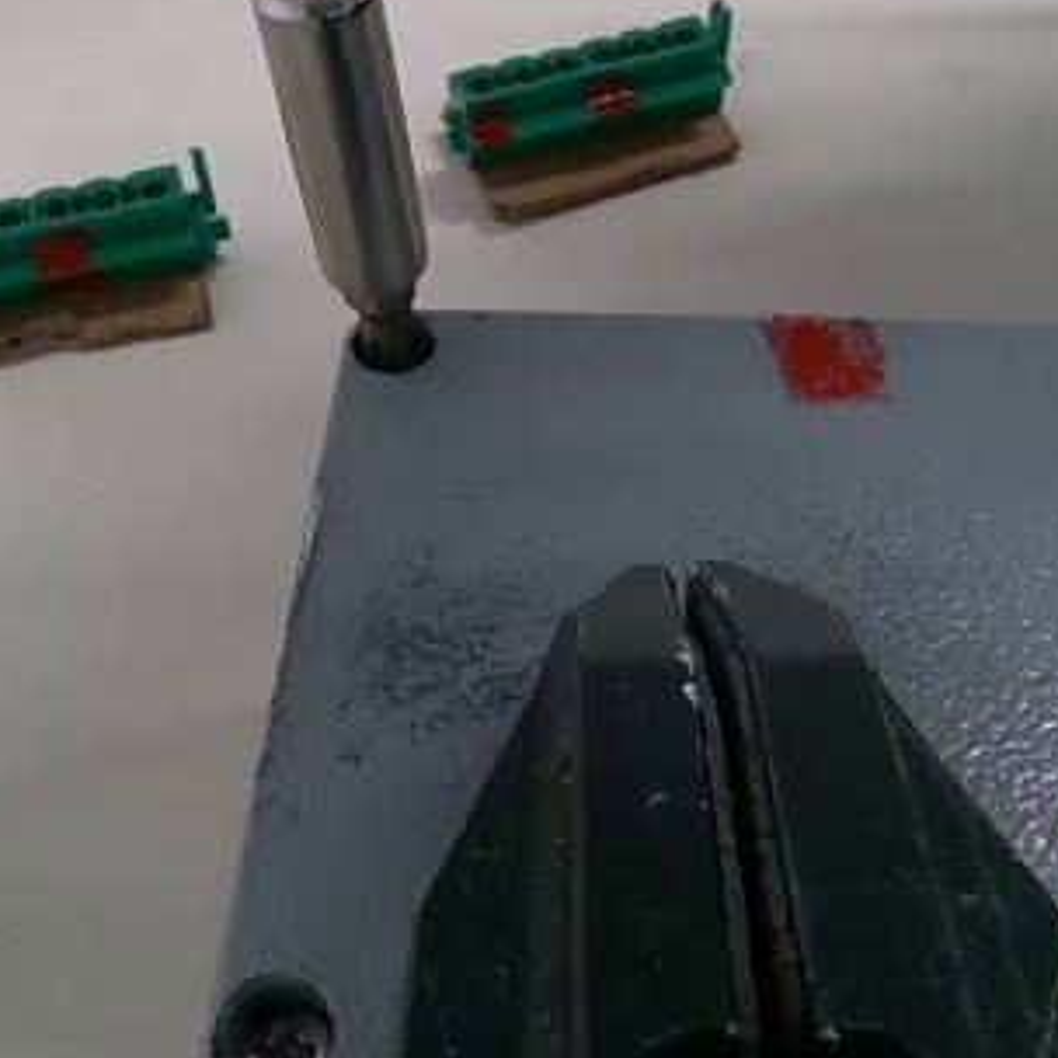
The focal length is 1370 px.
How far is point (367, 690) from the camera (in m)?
0.105
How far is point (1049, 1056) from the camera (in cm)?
6.0
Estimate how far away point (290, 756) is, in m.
0.102
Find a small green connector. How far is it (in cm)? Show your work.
Position in the image: (645, 78)
Opposite edges: (446, 130), (728, 54)
Apparent span = √((728 - 446)² + (130 - 54)²) = 292 px
Actual span ≈ 4.7 cm
Distance from the camera = focal length × actual span / apparent span = 1370 × 4.7 / 292 = 22.1 cm
